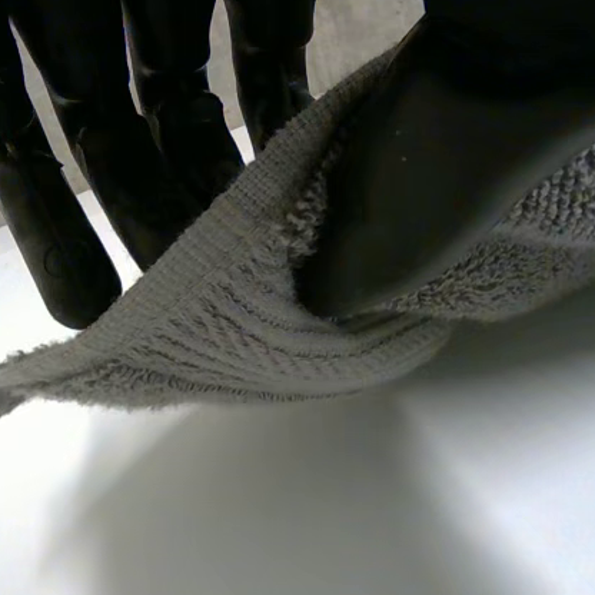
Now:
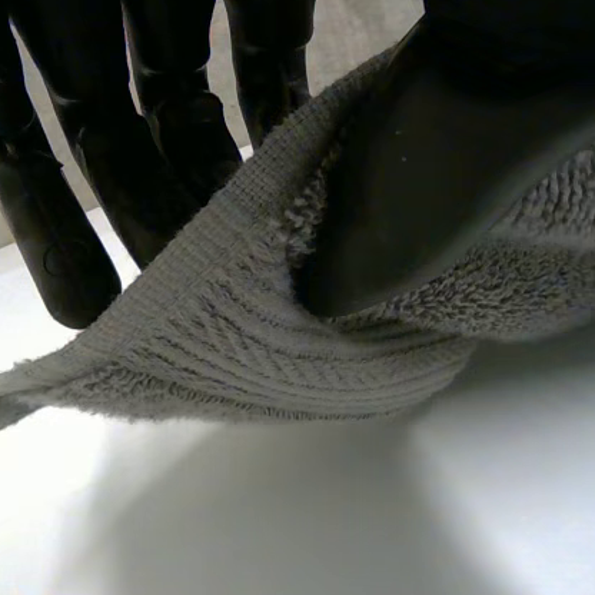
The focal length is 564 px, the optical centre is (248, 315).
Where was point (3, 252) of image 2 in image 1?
out of view
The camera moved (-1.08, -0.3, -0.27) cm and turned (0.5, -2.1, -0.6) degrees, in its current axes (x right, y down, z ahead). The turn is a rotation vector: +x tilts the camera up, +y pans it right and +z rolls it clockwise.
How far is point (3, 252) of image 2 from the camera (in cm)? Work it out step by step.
Same point in image 1: out of view, so can't triangulate
Depth ~ 68.2 cm
